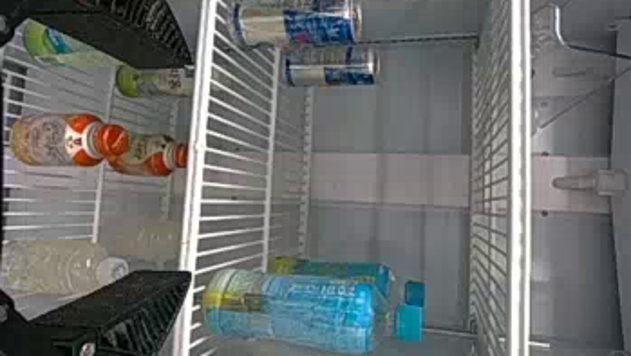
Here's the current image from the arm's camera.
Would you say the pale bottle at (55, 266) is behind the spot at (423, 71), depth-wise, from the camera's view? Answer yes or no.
No.
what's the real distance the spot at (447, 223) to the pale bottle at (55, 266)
About 540 mm, straight-line.
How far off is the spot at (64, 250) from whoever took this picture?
Roughly 463 mm.
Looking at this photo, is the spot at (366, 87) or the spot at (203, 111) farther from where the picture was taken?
The spot at (366, 87).
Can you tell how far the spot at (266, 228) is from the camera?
Maybe 511 mm.
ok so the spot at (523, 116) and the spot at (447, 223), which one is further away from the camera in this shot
The spot at (447, 223) is deeper.
